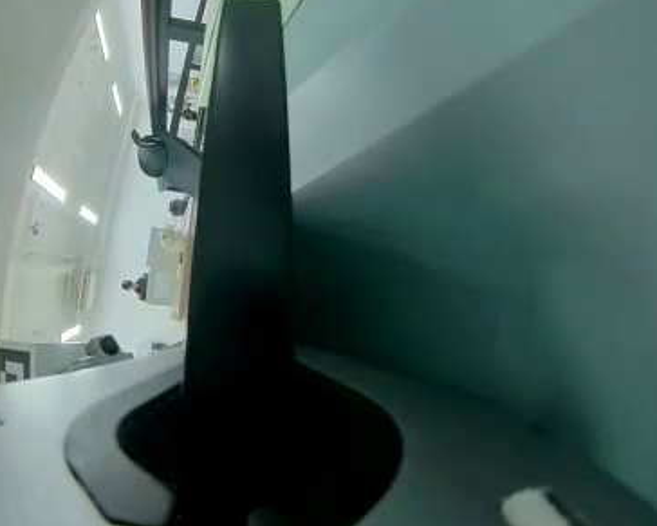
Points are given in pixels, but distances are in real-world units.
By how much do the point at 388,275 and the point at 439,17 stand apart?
0.260 feet

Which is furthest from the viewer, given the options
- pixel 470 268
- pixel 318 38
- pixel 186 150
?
pixel 186 150

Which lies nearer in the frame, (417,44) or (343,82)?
(417,44)

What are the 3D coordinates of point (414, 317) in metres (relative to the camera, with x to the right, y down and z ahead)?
(0.023, 0.015, 0.077)

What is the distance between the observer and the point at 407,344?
83 mm

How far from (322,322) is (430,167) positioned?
3.29 inches

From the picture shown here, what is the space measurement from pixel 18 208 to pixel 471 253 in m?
2.581

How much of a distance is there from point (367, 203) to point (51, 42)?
2.988 metres

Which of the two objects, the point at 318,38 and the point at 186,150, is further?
the point at 186,150

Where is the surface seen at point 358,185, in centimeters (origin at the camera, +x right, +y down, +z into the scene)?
(1.2, -2.8, 9.9)

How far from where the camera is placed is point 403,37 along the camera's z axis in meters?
0.075

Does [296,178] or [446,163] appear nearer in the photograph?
[446,163]

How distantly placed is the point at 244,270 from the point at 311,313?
80 mm

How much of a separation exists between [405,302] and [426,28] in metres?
0.083

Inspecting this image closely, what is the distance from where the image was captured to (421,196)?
0.248 ft

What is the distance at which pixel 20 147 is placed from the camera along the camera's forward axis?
1.051 metres

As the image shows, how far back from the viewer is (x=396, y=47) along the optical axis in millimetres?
79

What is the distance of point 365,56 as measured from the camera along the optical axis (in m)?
0.093

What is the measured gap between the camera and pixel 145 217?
4156 mm

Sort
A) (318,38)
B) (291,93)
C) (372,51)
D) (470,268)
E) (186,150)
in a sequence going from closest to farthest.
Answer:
(470,268), (372,51), (318,38), (291,93), (186,150)

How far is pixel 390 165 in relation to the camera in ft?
0.279

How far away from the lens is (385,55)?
8.3 cm

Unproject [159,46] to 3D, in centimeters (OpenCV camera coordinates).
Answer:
(-44.3, -60.4, 49.9)
